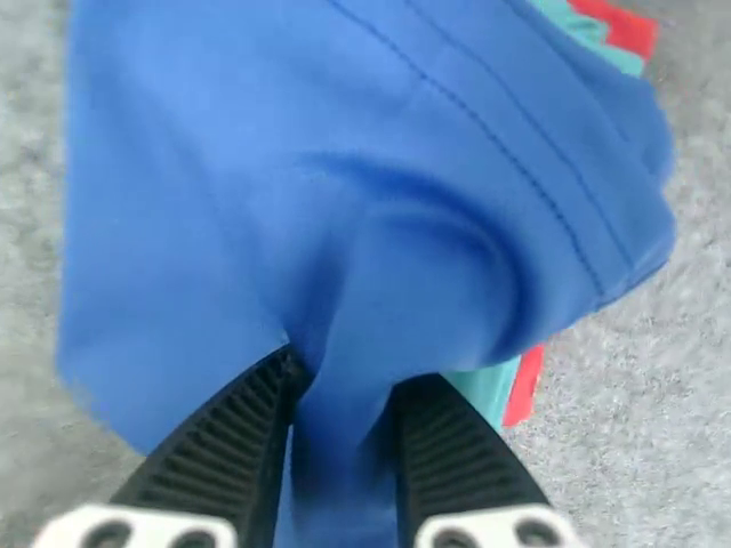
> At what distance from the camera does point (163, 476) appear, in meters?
around 0.084 m
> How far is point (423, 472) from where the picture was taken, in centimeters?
around 8.9 cm
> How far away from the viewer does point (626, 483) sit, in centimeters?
around 26.6 cm
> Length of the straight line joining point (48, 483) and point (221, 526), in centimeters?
around 20.5 cm
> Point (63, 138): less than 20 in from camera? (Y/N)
Y
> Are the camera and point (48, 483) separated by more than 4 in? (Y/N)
Y
